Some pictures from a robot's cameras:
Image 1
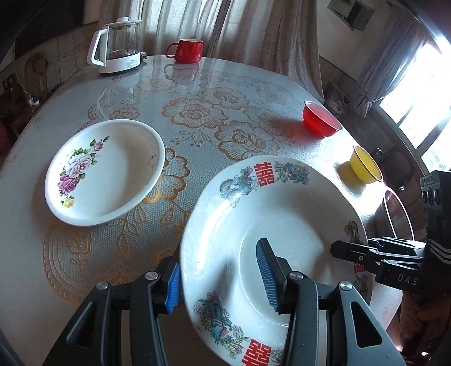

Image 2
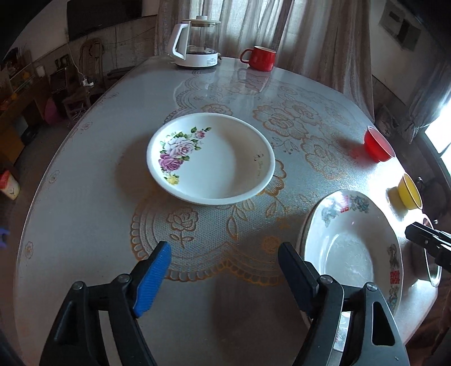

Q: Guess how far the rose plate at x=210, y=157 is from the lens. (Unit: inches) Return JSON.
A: {"answer_in": 8.6}
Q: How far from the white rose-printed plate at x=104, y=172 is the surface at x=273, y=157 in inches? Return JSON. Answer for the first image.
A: {"answer_in": 7.4}
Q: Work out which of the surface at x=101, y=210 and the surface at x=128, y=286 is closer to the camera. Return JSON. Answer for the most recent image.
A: {"answer": "surface at x=128, y=286"}
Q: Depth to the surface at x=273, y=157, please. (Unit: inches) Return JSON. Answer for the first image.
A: {"answer_in": 6.2}
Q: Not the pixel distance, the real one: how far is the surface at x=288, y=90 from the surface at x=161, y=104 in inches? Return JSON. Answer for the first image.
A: {"answer_in": 18.8}
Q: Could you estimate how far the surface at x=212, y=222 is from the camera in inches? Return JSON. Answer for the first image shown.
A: {"answer_in": 4.6}
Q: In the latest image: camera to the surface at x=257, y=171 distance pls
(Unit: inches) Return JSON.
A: {"answer_in": 8.4}
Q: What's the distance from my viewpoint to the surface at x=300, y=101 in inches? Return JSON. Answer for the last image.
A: {"answer_in": 15.4}
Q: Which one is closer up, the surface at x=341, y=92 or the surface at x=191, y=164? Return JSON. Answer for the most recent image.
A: {"answer": "surface at x=191, y=164"}
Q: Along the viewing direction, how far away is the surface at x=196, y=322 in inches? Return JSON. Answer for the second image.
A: {"answer_in": 4.9}
